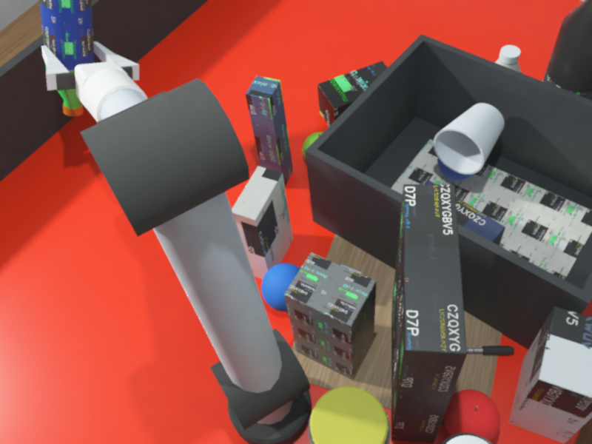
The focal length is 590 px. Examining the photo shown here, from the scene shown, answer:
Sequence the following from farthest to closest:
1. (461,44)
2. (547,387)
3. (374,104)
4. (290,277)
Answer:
1. (461,44)
2. (374,104)
3. (290,277)
4. (547,387)

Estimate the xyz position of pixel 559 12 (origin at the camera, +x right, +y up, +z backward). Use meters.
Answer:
(0.536, 0.425, -1.201)

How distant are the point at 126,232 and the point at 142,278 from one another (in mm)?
98

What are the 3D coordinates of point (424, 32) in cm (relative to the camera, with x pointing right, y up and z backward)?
(26.2, 38.7, -120.4)

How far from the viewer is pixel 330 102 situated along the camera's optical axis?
1013 millimetres

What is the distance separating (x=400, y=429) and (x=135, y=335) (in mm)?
404

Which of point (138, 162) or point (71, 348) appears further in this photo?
point (71, 348)

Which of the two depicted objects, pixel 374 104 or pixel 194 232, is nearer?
pixel 194 232

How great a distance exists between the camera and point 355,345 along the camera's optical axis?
724mm

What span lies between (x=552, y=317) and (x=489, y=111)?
35.0 cm

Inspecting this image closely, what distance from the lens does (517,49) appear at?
93.3 centimetres

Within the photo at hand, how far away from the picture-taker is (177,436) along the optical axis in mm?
777

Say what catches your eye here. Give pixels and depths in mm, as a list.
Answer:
- box (331, 314): 669 mm
- plug (492, 350): 793 mm

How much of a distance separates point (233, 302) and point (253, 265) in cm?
35.9

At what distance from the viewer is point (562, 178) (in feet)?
3.098

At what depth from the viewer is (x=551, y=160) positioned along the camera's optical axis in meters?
0.932

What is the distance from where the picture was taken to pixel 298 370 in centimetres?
66.5

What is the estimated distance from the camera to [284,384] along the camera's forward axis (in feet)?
2.172
